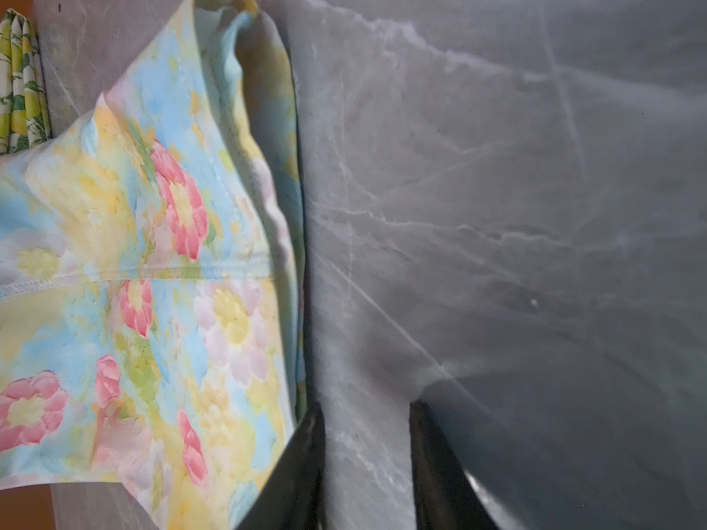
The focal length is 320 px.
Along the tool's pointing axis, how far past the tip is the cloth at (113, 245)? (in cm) Around 11.4 centimetres to go.
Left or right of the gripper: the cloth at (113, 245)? Left, as far as I can tell.
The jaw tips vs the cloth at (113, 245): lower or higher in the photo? The jaw tips are lower in the photo.
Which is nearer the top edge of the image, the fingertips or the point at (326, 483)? The fingertips are closer to the top edge than the point at (326, 483).
